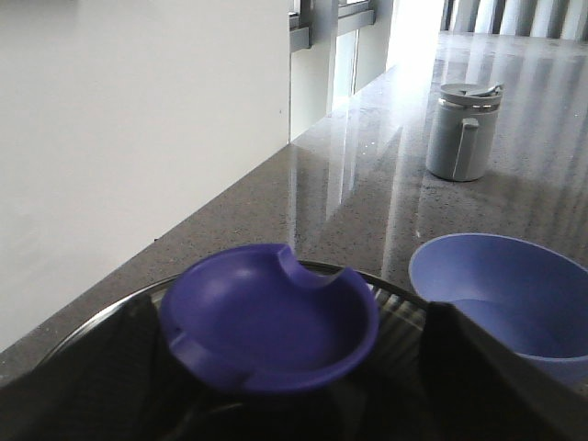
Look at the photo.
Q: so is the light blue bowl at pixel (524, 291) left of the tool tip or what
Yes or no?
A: no
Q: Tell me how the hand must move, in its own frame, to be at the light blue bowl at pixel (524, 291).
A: right: 8.0 in; down: 5.5 in; forward: 9.6 in
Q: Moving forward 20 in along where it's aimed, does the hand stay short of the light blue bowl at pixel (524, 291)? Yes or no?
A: no
